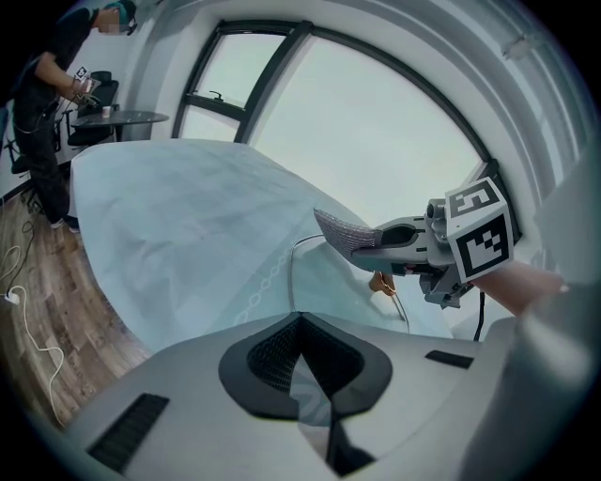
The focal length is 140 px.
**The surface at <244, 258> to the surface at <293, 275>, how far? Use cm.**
approximately 7.6 cm

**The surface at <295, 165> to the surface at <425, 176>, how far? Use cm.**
approximately 97.2 cm

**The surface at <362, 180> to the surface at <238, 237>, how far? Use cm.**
approximately 100.7 cm

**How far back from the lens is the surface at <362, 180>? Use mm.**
approximately 935 mm

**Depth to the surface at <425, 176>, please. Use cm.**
approximately 77.0 cm

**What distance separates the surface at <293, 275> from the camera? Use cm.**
approximately 21.2 cm

